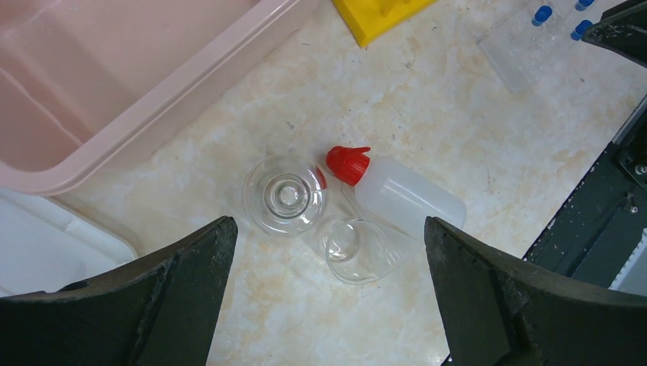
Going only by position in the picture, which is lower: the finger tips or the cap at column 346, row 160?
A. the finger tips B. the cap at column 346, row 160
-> A
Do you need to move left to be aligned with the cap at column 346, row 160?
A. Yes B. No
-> B
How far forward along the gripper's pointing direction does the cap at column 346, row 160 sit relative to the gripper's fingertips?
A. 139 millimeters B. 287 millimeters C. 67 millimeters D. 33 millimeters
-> A
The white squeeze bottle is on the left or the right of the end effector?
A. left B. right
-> B
